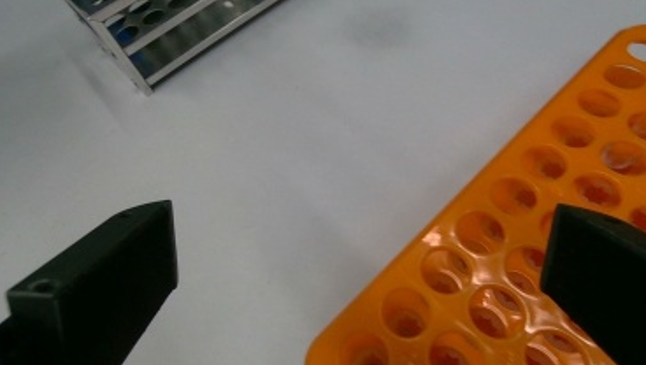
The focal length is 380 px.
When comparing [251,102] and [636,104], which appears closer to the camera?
[636,104]

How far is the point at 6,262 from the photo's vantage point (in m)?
0.245

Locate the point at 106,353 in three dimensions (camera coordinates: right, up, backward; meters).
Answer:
(-0.038, -0.030, -0.067)

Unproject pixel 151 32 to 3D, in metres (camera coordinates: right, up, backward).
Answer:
(-0.128, 0.112, -0.283)

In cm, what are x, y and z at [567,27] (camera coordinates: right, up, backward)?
(17.5, 11.1, -27.3)

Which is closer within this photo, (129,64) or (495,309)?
(495,309)

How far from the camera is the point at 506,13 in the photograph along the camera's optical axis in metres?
0.291

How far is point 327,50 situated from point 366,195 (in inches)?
5.42

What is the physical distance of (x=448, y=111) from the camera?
25.0cm

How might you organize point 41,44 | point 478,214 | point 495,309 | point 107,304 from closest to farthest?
point 107,304
point 495,309
point 478,214
point 41,44

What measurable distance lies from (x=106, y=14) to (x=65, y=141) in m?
0.108

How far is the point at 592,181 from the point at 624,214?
1.8 centimetres

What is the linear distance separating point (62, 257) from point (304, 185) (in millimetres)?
176

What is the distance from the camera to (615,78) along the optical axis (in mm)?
189

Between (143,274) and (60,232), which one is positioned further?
(60,232)

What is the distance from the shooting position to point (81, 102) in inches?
12.61

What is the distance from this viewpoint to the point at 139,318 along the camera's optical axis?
77mm

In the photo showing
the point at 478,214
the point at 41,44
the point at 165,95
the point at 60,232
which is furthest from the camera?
the point at 41,44

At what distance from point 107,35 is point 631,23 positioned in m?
0.363

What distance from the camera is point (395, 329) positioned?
0.466ft

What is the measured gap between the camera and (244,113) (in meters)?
0.280

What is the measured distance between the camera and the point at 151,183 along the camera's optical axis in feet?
0.852

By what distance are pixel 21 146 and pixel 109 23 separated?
0.123 m
